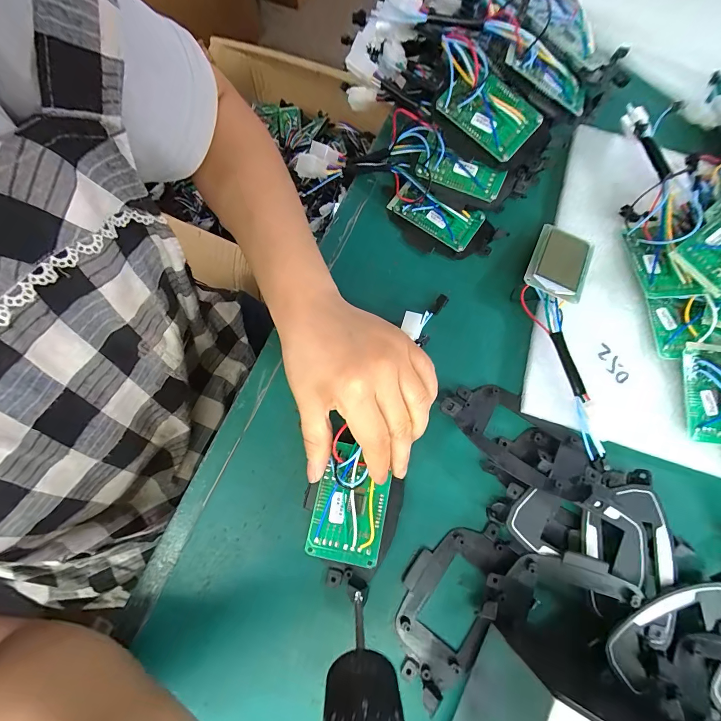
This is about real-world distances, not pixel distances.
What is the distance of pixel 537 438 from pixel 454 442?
2.58 inches

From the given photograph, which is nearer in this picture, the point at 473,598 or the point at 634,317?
the point at 473,598

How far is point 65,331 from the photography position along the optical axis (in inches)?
8.16

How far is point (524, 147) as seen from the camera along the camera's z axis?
0.277 m

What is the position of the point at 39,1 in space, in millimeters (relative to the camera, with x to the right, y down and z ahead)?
(-151, -168, 158)

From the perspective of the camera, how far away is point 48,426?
0.204m

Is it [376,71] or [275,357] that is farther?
[376,71]

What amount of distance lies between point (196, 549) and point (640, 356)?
1.253 feet

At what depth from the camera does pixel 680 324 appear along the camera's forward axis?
285 millimetres

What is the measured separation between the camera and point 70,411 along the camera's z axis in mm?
216

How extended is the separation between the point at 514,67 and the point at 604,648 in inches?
17.28

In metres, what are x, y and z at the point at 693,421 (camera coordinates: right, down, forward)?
(0.269, 0.050, 0.272)

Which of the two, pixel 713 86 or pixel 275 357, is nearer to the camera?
pixel 275 357

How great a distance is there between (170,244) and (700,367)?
1.411 feet

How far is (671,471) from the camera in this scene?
0.272 metres

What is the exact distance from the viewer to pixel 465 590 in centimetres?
24.3

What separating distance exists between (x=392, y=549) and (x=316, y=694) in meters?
0.097

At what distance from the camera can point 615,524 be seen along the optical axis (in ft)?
0.806

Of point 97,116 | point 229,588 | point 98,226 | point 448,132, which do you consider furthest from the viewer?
point 448,132

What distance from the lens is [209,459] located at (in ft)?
0.846

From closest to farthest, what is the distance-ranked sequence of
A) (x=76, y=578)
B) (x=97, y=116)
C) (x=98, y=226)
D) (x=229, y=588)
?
(x=97, y=116), (x=98, y=226), (x=229, y=588), (x=76, y=578)

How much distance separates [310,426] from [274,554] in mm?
103

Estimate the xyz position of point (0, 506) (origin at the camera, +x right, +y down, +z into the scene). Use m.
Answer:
(-0.206, 0.084, 0.192)
